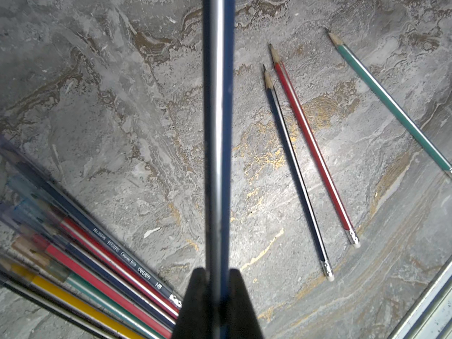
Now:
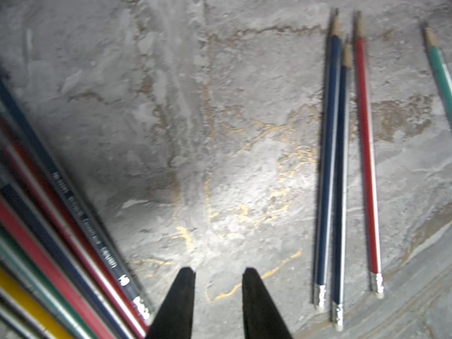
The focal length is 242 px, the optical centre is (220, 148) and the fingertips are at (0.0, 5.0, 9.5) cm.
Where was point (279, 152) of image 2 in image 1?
[242, 164]
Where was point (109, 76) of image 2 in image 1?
[110, 155]
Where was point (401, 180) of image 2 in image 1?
[348, 152]
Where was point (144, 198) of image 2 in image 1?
[157, 227]
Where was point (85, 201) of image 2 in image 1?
[119, 241]
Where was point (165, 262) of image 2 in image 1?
[184, 266]
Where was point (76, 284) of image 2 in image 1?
[128, 297]
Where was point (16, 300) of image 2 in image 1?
[94, 317]
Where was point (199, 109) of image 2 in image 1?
[176, 154]
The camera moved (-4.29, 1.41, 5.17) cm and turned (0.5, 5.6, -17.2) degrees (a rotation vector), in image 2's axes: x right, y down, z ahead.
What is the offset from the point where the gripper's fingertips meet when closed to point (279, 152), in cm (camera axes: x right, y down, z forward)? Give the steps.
In image 1: (242, 164)
Lens distortion: small
Without the rotation = (242, 164) rotated by (-0.5, -5.6, 17.2) degrees = (213, 168)
Shift in x = 213 - 279 = -66 px
Pixels from centre = 213 - 220 = -7 px
Depth = (focal length * move right - pixels from centre * move ahead) / shift = (242 * (-4.29) - (-7) * 5.17) / (-66) = (-1038.18 - (-36.19)) / (-66) = -1001.99 / (-66) = 15.2 cm
Right of the camera = (x - centre x) * depth / focal length = (279 - 220) * 15.2 / 242 = 3.7 cm
Down from the camera = (y - centre y) * depth / focal length = (152 - 148) * 15.2 / 242 = 0.3 cm
Offset = (right, down, depth) - fingertips = (3.7, 0.3, 15.2) - (0.0, 5.0, 9.5) = (3.7, -4.7, 5.7) cm
Is that point where the fingertips would close? no
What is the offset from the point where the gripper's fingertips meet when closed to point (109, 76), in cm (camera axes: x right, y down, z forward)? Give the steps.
In image 1: (110, 155)
Lens distortion: small, but non-square pixels can throw off triangulation
Depth by eye ≈ 13.0 cm
Right of the camera ≈ -5.9 cm
Down from the camera ≈ -3.6 cm
Offset = (right, down, depth) - fingertips = (-5.9, -3.6, 13.0) - (0.0, 5.0, 9.5) = (-5.9, -8.6, 3.5) cm
Is that point where the fingertips would close? no
